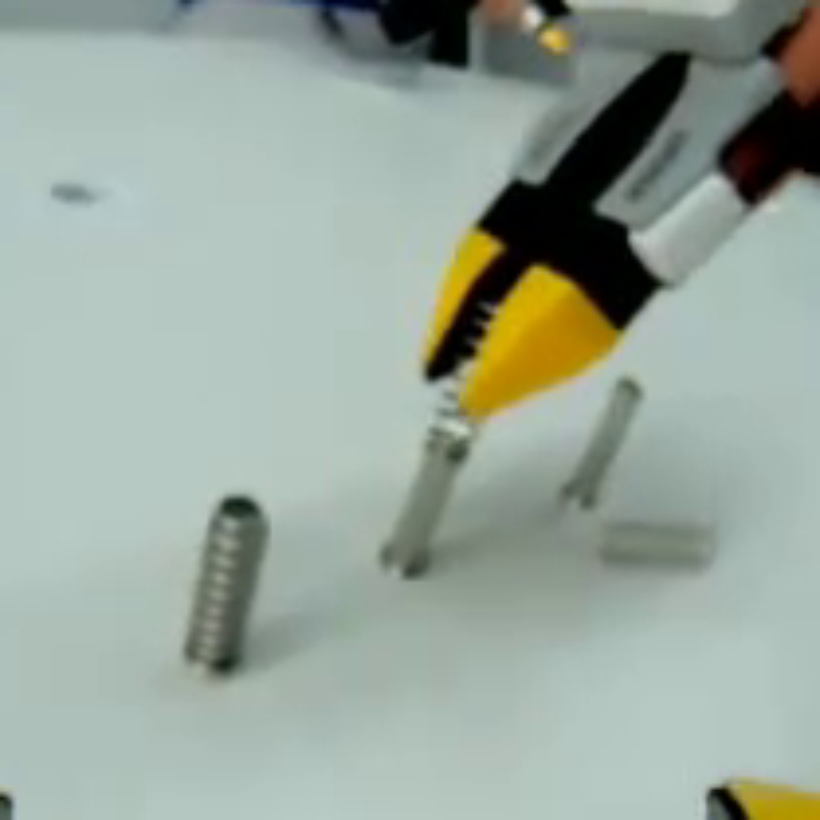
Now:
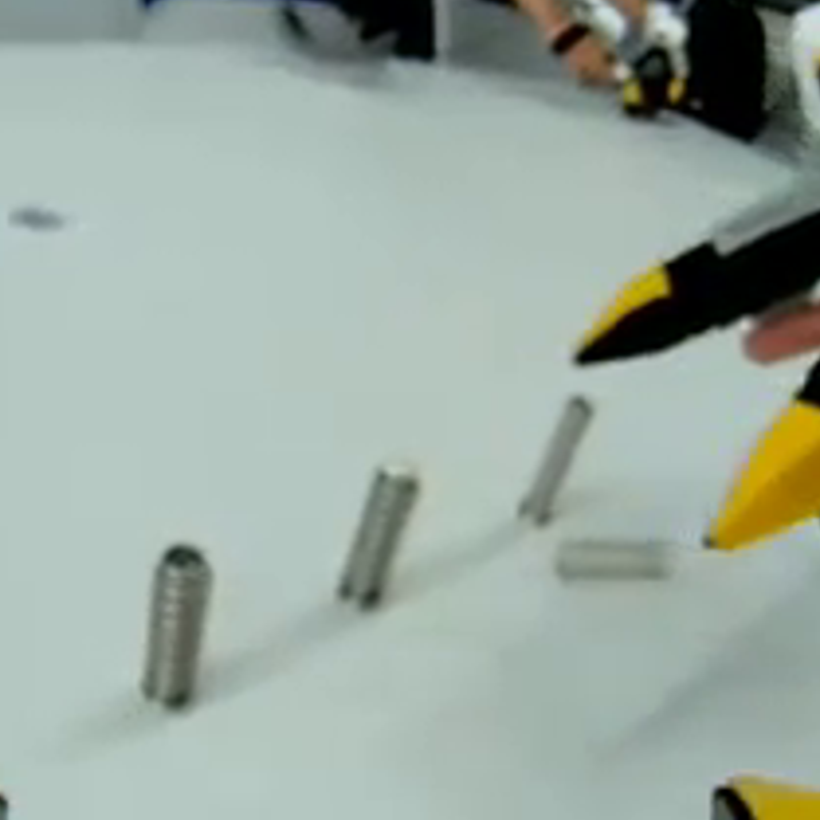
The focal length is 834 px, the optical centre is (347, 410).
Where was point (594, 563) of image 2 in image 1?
[639, 546]
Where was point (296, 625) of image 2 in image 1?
[339, 590]
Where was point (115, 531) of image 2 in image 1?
[152, 494]
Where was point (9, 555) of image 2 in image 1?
[42, 513]
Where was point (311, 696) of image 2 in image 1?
[352, 665]
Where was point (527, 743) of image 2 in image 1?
[572, 721]
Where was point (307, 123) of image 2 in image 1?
[343, 119]
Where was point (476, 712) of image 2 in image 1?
[520, 688]
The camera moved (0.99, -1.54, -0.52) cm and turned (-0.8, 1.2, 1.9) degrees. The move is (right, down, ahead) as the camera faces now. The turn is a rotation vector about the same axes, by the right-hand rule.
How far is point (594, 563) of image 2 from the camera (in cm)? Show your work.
Same point in image 1: (639, 546)
Lens distortion: too large to triangulate
Depth by eye: about 31.5 cm
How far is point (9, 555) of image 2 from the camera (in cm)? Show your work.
Same point in image 1: (42, 513)
Lens distortion: too large to triangulate
Depth by eye: about 26.3 cm
